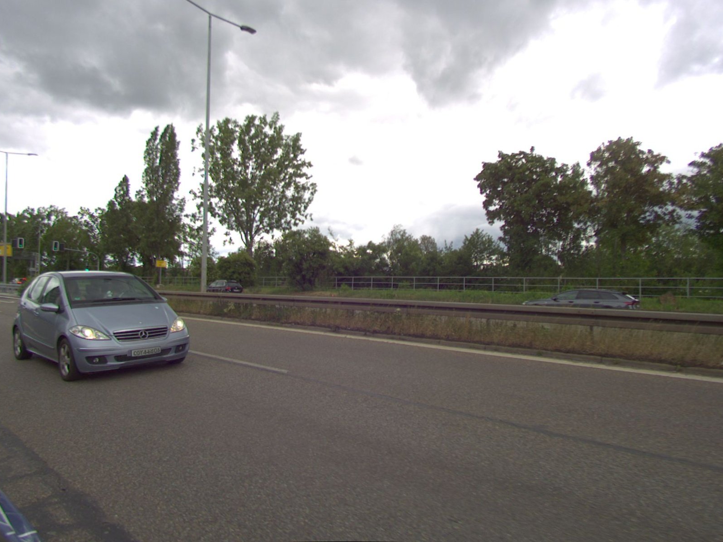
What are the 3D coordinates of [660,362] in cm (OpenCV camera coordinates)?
(454, 136, 701)

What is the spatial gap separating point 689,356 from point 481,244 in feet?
112

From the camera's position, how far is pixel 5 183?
35.8 metres

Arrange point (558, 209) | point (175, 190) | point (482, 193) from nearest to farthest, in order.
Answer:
1. point (558, 209)
2. point (482, 193)
3. point (175, 190)

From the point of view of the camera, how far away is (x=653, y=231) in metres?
28.5

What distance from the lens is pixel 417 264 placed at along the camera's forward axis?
41065 mm

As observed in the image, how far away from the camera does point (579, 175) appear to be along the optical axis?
1429 inches

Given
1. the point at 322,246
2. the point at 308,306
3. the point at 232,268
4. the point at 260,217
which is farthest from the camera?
the point at 260,217

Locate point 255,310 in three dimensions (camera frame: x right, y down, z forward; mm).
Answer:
(-3317, 1215, 14042)

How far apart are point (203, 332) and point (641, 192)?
3009cm

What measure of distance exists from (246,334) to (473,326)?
5189 millimetres

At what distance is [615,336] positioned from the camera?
7825mm

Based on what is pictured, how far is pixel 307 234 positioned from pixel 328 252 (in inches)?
94.9

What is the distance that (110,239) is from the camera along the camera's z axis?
205 ft

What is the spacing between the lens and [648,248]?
1269 inches

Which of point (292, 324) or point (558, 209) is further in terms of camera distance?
point (558, 209)

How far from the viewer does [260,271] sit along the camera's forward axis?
5356cm

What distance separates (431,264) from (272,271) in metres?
22.0

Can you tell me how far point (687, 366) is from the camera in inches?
268

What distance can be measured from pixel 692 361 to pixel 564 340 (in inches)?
74.3

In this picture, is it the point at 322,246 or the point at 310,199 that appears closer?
the point at 322,246

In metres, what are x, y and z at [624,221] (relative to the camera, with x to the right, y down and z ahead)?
(18.45, -3.42, 32.28)

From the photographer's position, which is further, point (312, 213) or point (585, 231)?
point (312, 213)
